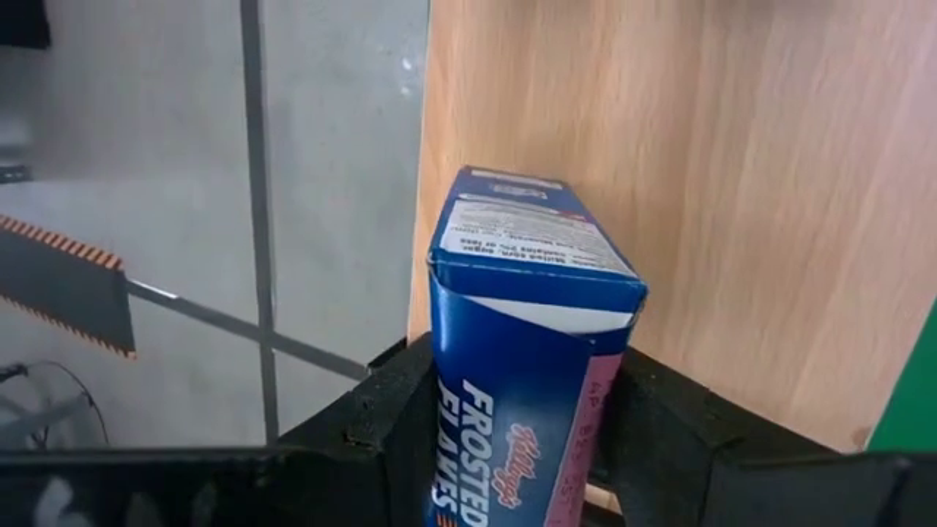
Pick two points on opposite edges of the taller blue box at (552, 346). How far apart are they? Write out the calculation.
True size ≈ 3.2 cm
Edge pixels: (434, 346), (625, 346)
Size in the image = 625 − 434 = 191 px
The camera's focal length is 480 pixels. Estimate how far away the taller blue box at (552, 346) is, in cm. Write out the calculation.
Depth = focal length × true size / size in the image = 480 × 3.2 / 191 = 8.0 cm
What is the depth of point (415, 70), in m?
1.20
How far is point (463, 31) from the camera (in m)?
0.18
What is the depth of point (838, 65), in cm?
14.1
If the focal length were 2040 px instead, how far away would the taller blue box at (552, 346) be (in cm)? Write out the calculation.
Depth = focal length × true size / size in the image = 2040 × 3.2 / 191 = 34.2 cm
